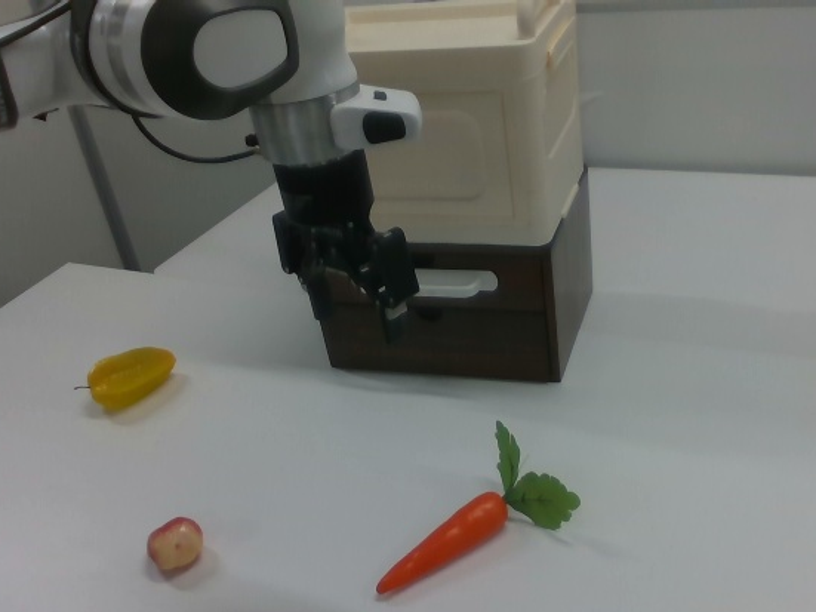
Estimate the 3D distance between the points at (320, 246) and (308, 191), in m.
0.067
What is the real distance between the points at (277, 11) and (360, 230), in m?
0.185
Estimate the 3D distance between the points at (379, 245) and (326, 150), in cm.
8.4
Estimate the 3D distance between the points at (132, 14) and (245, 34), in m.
0.072
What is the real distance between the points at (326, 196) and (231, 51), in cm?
14.6
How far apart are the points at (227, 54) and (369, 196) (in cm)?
18.0
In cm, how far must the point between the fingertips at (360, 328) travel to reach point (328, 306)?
4.5
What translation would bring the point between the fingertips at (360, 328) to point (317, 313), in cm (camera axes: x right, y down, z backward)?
-4.1, -1.4, -1.6
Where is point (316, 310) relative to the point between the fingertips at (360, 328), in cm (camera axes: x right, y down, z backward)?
-4.2, -1.7, -1.5
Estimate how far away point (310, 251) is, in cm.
77.0
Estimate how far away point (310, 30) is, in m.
0.645
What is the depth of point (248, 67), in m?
0.604
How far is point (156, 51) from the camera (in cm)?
57.5
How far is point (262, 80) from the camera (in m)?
0.616
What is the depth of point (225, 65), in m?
0.593
